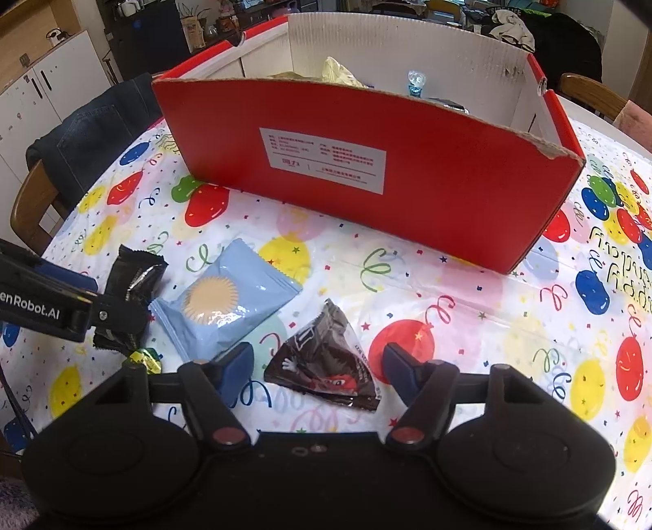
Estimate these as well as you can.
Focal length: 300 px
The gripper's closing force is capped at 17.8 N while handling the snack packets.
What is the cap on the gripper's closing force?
17.8 N
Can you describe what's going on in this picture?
Black gripper fingers reach over a table with a balloon-print cloth, where several snack packets lie in front of a red cardboard box.
For this photo, is the spot at pixel (210, 300) or the spot at pixel (242, 58) closer to the camera?
the spot at pixel (210, 300)
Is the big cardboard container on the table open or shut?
Open at the top
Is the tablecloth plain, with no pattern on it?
No, it is printed with colourful smiling balloons and streamers.
Estimate the distance between the camera and the denim jacket at (98, 135).
39.4 centimeters
